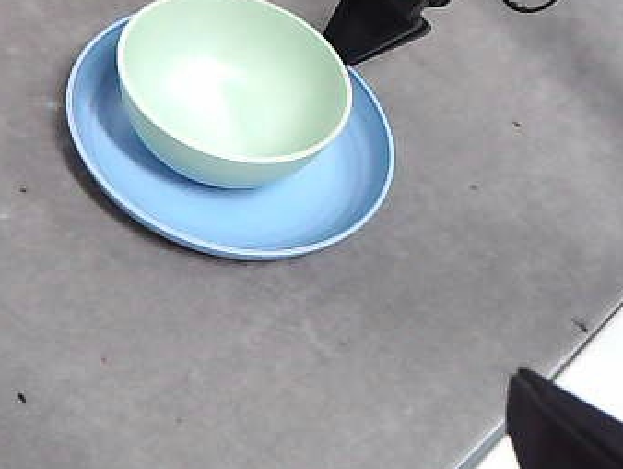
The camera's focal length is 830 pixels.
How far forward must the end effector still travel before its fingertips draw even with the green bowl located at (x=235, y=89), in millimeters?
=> about 414 mm
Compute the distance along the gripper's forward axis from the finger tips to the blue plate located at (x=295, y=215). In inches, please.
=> about 13.4 in
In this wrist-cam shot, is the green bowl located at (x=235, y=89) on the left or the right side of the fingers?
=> right
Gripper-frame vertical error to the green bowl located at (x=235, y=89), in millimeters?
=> down: 51 mm
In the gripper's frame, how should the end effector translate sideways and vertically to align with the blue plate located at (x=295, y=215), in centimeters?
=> right: 5.3 cm; down: 10.7 cm
